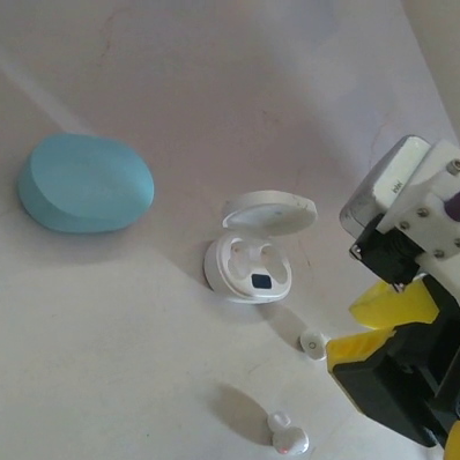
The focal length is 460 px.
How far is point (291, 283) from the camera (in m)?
0.303
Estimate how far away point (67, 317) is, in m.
0.197
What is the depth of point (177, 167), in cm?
26.6
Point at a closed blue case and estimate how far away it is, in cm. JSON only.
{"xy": [86, 184], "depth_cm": 19.3}
